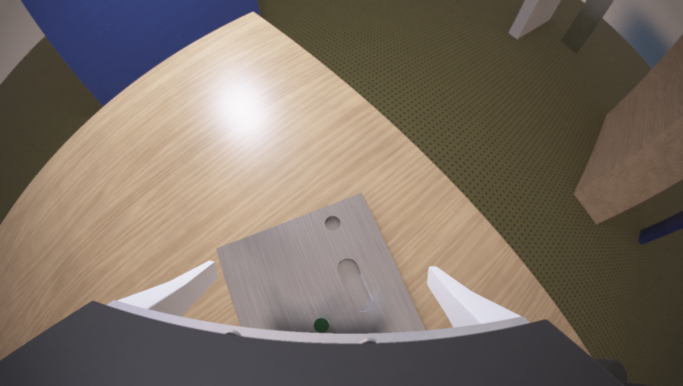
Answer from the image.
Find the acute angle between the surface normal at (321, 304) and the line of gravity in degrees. 0 deg.
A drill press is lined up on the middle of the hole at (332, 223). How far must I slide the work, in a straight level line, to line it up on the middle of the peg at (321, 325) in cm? 8 cm.
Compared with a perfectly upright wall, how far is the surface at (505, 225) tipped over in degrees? 90 deg.
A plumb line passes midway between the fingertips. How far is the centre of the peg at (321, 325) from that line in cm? 3 cm.
